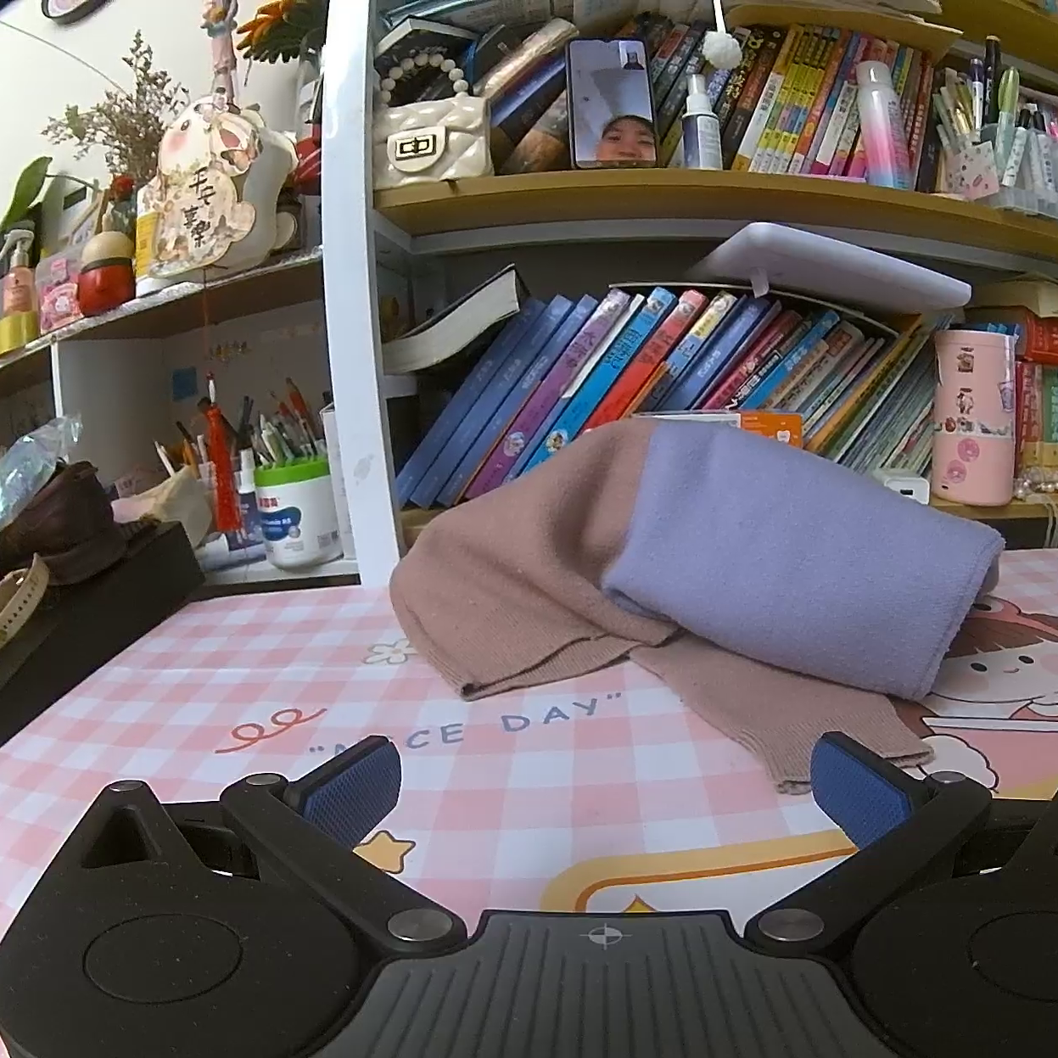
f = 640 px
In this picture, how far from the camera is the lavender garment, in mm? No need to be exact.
about 310 millimeters
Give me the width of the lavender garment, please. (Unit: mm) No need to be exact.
about 109 millimeters
